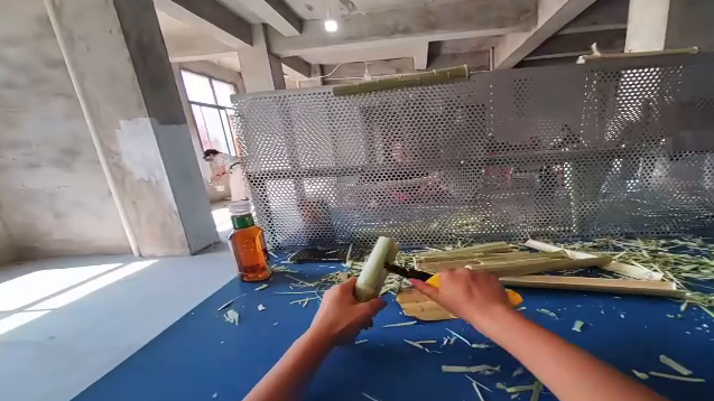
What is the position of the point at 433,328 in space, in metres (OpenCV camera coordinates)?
(0.107, 0.234, 0.474)

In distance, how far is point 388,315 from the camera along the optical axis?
518 mm

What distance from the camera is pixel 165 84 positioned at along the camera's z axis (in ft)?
11.076

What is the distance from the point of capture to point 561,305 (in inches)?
19.98

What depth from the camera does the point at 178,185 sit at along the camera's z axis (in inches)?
149.55

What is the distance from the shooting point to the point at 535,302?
52.5 cm

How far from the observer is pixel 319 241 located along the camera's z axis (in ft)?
3.091

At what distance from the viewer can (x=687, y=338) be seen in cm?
39.8

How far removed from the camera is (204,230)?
4.224 m

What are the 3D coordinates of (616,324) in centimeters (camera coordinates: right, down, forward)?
(35.0, 22.2, 44.4)

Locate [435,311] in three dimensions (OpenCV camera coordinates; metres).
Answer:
(0.117, 0.217, 0.509)

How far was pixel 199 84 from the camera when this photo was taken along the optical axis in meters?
8.002
